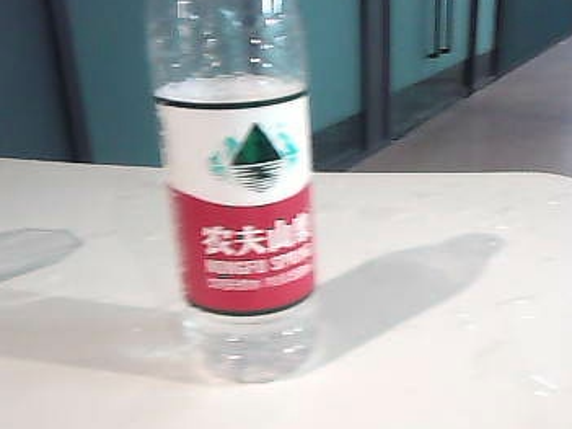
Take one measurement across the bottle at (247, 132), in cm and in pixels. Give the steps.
True size ≈ 6.0 cm
Opposite edges: (162, 138), (308, 128)
Apparent size = √((308 - 162)² + (138 - 128)²) = 146 px
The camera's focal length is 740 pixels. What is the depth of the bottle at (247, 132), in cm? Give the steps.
Depth = focal length × true size / apparent size = 740 × 6.0 / 146 = 30.4 cm
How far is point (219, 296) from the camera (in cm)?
31.9
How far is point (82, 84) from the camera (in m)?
1.995
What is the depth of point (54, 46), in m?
1.901
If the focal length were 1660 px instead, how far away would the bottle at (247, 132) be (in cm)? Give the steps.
Depth = focal length × true size / apparent size = 1660 × 6.0 / 146 = 68.2 cm
